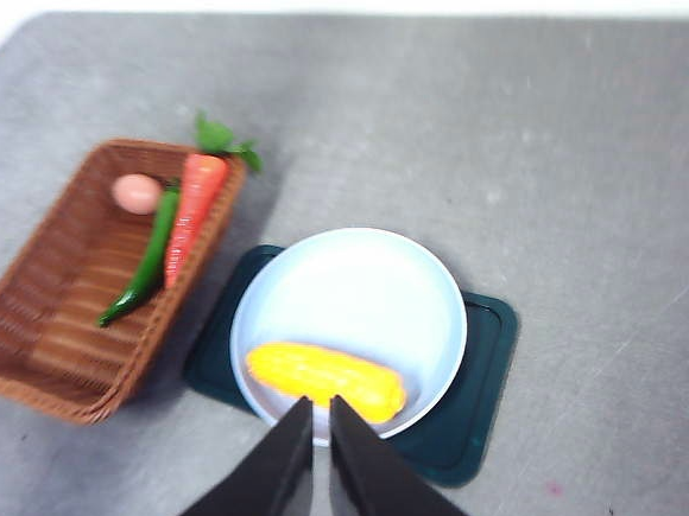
If y grows downward from the top of the photo, does the pinkish egg at (136, 192) have a bigger y than the corn?
A) yes
B) no
B
If the photo is revealed on screen with a downward wipe, which of the pinkish egg at (136, 192) or the corn shows up first?
A) the corn
B) the pinkish egg
B
Explaining to a person looking back at the camera: is the corn on their right or left relative to the pinkish egg at (136, 192)?
A) right
B) left
B
Working leftmost-first in the camera view, which should be grasped before the other, the green pepper at (149, 273) or the corn?
A) the corn
B) the green pepper
B
Turn this picture through a half turn: is the pinkish egg at (136, 192) then on the right or left of it?
A) left
B) right
B
